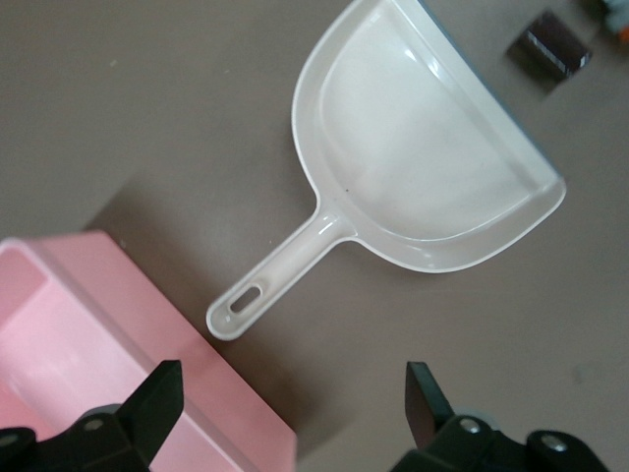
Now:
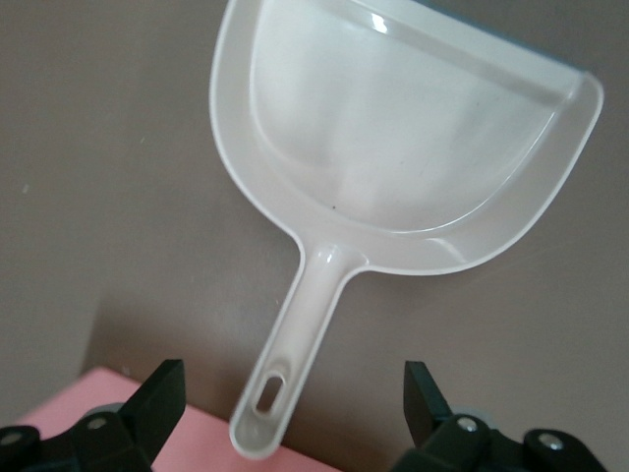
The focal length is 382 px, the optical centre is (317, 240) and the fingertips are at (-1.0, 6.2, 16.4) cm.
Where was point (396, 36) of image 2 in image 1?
[448, 89]
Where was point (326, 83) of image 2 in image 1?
[383, 96]
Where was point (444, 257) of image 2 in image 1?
[415, 258]
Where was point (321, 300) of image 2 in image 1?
[313, 249]
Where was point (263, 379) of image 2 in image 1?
[247, 286]
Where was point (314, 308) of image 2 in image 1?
[305, 253]
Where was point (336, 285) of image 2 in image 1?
[329, 243]
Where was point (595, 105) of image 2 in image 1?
[555, 202]
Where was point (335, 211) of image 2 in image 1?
[346, 194]
